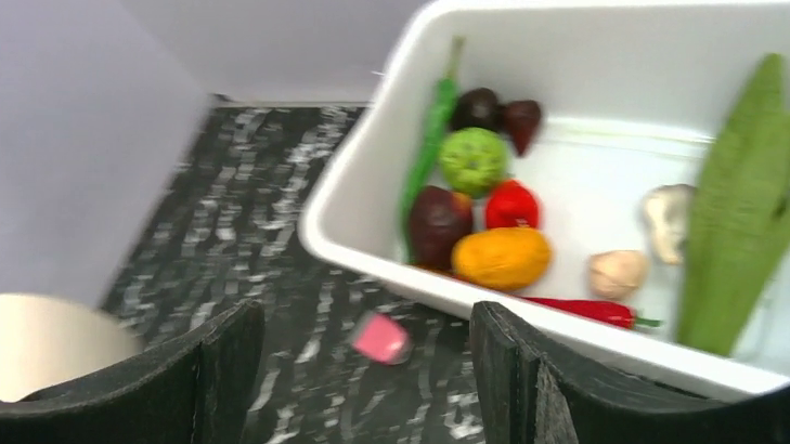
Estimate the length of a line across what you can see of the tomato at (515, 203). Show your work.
Physical span ≈ 5.1 cm
Edges: (485, 204), (538, 203)
Span in the image = √((538 - 485)² + (204 - 203)²) = 53 px
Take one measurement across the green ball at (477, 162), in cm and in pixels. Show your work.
Physical span ≈ 7.2 cm
Edges: (439, 158), (506, 166)
Span in the image = √((506 - 439)² + (166 - 158)²) = 67 px
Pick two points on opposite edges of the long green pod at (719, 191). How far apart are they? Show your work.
Physical span ≈ 19.7 cm
Edges: (684, 281), (774, 54)
Span in the image = √((774 - 684)² + (281 - 54)²) = 244 px
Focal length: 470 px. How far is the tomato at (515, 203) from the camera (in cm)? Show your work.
Depth = focal length · physical span / span in the image = 470 · 5.1 / 53 = 45.2 cm
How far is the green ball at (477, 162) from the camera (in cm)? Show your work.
Depth = focal length · physical span / span in the image = 470 · 7.2 / 67 = 50.5 cm
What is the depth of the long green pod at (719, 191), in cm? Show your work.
Depth = focal length · physical span / span in the image = 470 · 19.7 / 244 = 37.9 cm
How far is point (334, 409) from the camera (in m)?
0.485
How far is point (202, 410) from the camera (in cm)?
10.3
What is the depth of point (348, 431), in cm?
46.9
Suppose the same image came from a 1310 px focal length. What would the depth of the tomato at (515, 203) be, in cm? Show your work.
Depth = focal length · physical span / span in the image = 1310 · 5.1 / 53 = 126.1 cm
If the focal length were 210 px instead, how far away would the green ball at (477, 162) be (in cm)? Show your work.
Depth = focal length · physical span / span in the image = 210 · 7.2 / 67 = 22.6 cm
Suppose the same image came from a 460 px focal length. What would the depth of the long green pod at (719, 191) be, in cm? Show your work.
Depth = focal length · physical span / span in the image = 460 · 19.7 / 244 = 37.1 cm
